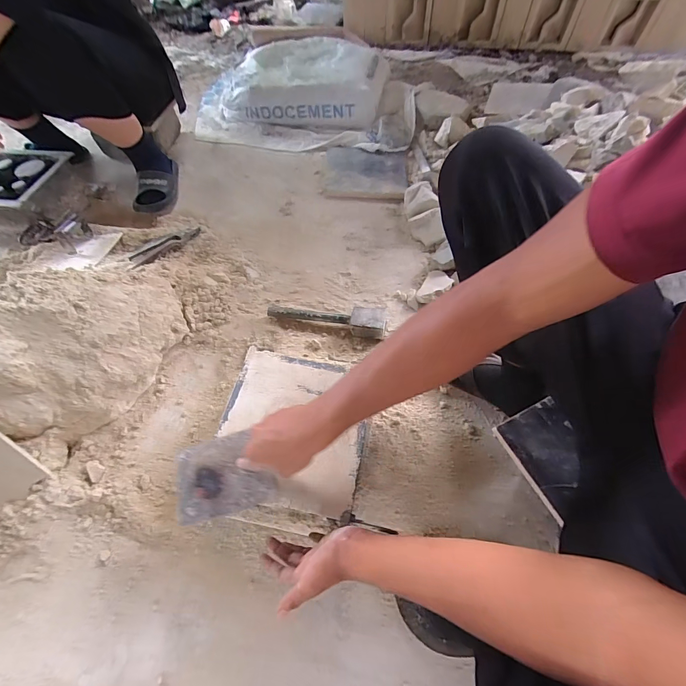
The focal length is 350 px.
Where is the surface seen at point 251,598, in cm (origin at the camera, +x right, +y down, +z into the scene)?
(-13.9, 38.7, 52.7)

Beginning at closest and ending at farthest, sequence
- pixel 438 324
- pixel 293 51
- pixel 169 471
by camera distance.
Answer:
pixel 438 324, pixel 169 471, pixel 293 51

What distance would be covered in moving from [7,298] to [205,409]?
14.10 inches

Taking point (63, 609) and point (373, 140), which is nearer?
point (63, 609)

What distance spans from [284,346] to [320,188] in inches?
21.40

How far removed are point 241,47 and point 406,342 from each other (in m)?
1.845

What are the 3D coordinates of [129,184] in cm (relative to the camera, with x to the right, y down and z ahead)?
(-62.6, -46.5, 101.9)

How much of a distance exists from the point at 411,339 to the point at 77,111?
1.001 m

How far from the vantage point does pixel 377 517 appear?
22.84 inches

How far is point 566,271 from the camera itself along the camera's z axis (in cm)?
25.1

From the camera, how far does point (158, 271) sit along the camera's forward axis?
0.762 meters

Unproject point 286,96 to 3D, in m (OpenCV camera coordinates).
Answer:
(-0.180, -0.786, 1.110)

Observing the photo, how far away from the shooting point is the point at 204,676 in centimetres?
48.4

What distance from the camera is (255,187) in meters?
1.031

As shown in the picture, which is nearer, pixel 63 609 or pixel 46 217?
pixel 63 609

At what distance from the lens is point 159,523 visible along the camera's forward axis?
57.0 centimetres

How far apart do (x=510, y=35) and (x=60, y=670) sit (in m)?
2.418

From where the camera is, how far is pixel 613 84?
1360 mm

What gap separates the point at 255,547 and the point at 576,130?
1254 millimetres

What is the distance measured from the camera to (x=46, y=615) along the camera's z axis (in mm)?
524

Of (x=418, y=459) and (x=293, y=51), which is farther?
(x=293, y=51)

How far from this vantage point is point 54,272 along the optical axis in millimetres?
597

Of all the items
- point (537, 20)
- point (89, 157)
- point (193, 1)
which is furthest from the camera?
point (193, 1)
